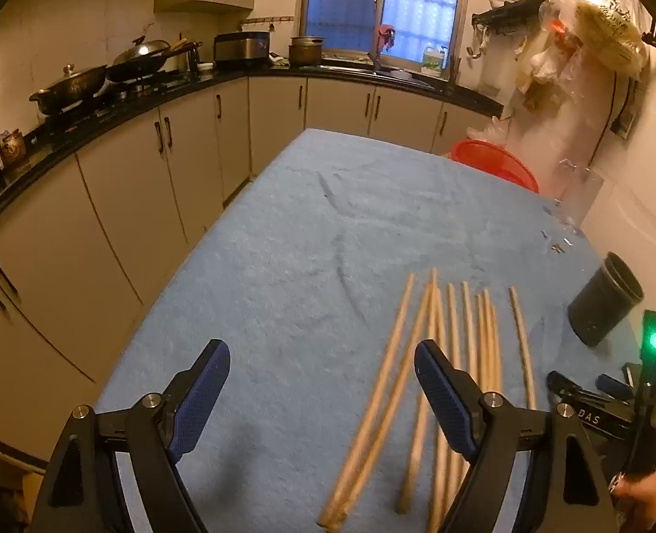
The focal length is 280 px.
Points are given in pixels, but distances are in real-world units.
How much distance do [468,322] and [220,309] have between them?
0.732ft

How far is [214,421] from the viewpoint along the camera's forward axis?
0.151m

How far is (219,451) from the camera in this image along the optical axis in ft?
0.448

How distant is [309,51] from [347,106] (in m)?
0.572

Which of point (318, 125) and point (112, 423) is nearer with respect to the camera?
point (112, 423)

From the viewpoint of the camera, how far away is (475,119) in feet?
3.874

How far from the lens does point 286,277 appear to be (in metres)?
0.251

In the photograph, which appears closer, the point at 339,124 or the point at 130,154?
the point at 130,154

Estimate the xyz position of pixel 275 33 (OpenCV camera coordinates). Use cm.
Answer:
(-36.9, -168.6, 143.5)

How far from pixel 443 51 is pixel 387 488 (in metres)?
2.198

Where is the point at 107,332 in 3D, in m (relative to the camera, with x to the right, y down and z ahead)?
(-0.790, 0.234, 0.730)

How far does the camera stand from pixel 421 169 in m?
0.478

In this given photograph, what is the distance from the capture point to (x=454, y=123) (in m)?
1.233

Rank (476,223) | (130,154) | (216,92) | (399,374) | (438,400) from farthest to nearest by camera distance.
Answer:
(216,92) > (130,154) > (476,223) > (399,374) > (438,400)

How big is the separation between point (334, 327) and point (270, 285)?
0.227ft

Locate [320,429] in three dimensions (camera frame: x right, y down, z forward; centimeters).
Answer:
(-0.4, 10.7, 15.8)

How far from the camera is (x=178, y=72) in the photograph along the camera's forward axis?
1.209 meters

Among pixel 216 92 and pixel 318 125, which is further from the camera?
pixel 318 125

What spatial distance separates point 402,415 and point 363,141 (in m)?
0.530

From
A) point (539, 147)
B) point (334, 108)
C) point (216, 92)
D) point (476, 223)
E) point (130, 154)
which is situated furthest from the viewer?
point (334, 108)

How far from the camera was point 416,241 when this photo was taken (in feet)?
1.031

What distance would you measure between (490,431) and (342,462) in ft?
0.403

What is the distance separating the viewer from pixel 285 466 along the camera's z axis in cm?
13.7
